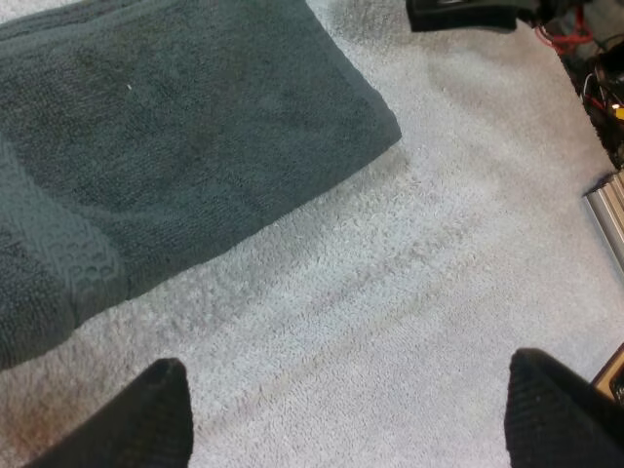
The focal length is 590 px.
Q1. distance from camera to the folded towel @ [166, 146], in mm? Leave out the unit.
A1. 295

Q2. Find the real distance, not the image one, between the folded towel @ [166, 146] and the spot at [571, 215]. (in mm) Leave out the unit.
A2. 358

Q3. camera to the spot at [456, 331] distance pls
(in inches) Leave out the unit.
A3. 15.2

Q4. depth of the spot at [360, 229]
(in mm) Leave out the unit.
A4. 361

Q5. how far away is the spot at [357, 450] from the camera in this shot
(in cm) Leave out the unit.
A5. 31.5

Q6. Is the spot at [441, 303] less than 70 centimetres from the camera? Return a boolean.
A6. true

